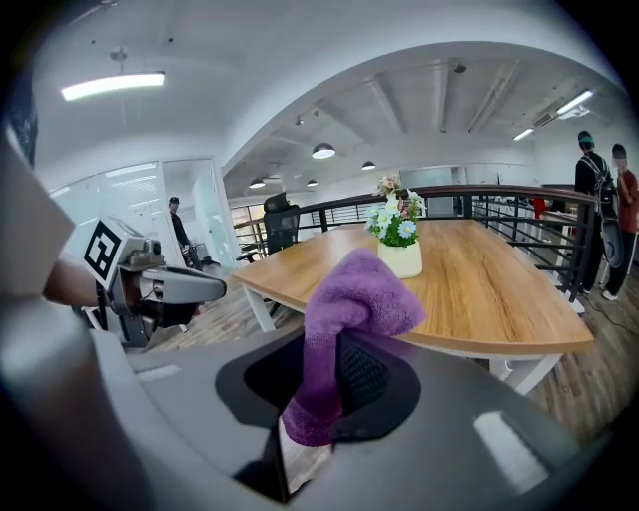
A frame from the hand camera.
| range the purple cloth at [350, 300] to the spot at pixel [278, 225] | 1.524 m. |
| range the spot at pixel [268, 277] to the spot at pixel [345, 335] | 0.441 m. |
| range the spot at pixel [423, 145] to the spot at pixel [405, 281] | 6.153 m. |
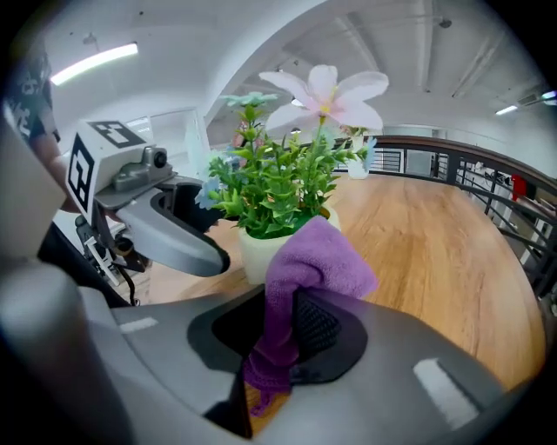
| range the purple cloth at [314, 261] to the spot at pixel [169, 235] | 0.102 m. |
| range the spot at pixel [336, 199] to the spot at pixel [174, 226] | 0.395 m. |
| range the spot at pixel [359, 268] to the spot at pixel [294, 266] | 0.051 m. |
